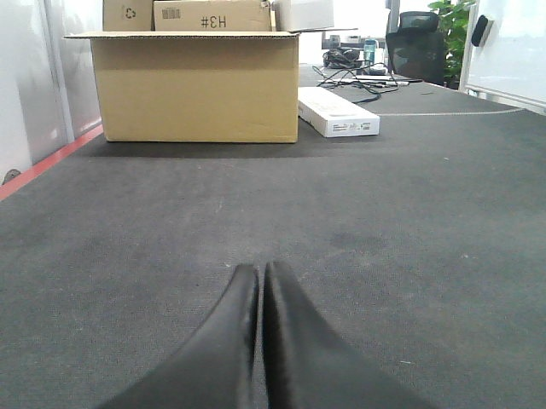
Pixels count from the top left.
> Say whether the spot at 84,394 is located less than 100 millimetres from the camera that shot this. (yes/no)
no
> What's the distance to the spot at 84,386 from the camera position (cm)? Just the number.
31.5
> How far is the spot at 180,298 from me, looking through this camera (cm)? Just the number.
41.6
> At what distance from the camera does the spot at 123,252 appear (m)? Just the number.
0.503
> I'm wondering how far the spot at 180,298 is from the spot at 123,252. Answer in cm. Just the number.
12.6
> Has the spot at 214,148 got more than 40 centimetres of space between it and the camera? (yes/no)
yes
